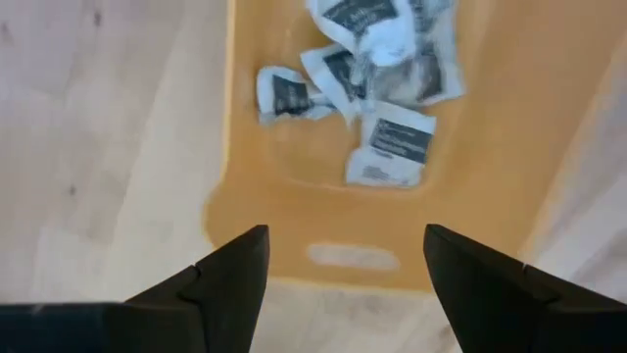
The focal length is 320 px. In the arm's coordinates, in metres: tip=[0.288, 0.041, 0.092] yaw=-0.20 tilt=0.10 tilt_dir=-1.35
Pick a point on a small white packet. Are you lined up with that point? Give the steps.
Small white packet: pixel (386, 162)
Going straight down, the gripper lands at: (327, 147)
Error right in the image ≈ 0.037 m
Error up in the image ≈ -0.009 m
Image right, in the arm's axes = (cos(yaw), sin(yaw)) = (cos(-0.20), sin(-0.20)) = (0.980, -0.199)
Image up, in the arm's axes = (-sin(yaw), cos(yaw)) = (0.199, 0.980)
Move = error right × image right + error up × image up = 0.037 × (0.980, -0.199) + (-0.009) × (0.199, 0.980) = (0.034, -0.016) m
Goal = tip + move = (0.288, 0.041) + (0.034, -0.016) = (0.322, 0.025) m
Distance to move = √(0.034² + (-0.016)²) = 0.038 m
Lined up (within 0.02 m)? 0.038 ≥ 0.02, so no
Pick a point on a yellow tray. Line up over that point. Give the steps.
Yellow tray: pixel (536, 44)
Going straight down, the gripper lands at: (327, 147)
Error right in the image ≈ 0.090 m
Error up in the image ≈ 0.059 m
Image right, in the arm's axes = (cos(yaw), sin(yaw)) = (cos(-0.20), sin(-0.20)) = (0.980, -0.199)
Image up, in the arm's axes = (-sin(yaw), cos(yaw)) = (0.199, 0.980)
Move = error right × image right + error up × image up = 0.090 × (0.980, -0.199) + 0.059 × (0.199, 0.980) = (0.100, 0.040) m
Goal = tip + move = (0.288, 0.041) + (0.100, 0.040) = (0.388, 0.081) m
Distance to move = √(0.100² + 0.040²) = 0.108 m
Lined up already (within 0.02 m)? 0.108 ≥ 0.02, so no
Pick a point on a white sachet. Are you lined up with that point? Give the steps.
White sachet: pixel (327, 62)
Going straight down, the gripper lands at: (327, 147)
Error right in the image ≈ -0.001 m
Error up in the image ≈ 0.050 m
Image right, in the arm's axes = (cos(yaw), sin(yaw)) = (cos(-0.20), sin(-0.20)) = (0.980, -0.199)
Image up, in the arm's axes = (-sin(yaw), cos(yaw)) = (0.199, 0.980)
Move = error right × image right + error up × image up = -0.001 × (0.980, -0.199) + 0.050 × (0.199, 0.980) = (0.009, 0.049) m
Goal = tip + move = (0.288, 0.041) + (0.009, 0.049) = (0.297, 0.090) m
Distance to move = √(0.009² + 0.049²) = 0.050 m
Lined up (within 0.02 m)? 0.050 ≥ 0.02, so no
